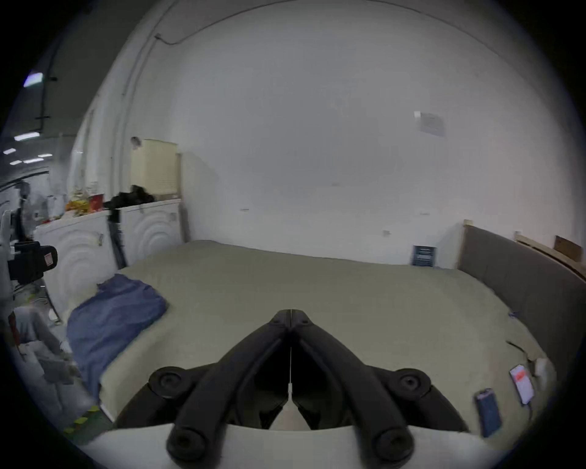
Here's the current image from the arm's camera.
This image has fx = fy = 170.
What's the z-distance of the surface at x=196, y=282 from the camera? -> 668mm
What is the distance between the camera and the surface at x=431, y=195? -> 869mm
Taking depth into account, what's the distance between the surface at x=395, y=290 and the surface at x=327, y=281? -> 315mm
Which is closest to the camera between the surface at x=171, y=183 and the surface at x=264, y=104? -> the surface at x=264, y=104
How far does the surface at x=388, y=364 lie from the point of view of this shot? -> 312mm
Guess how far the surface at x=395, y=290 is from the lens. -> 660mm
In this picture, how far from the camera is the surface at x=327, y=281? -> 761mm
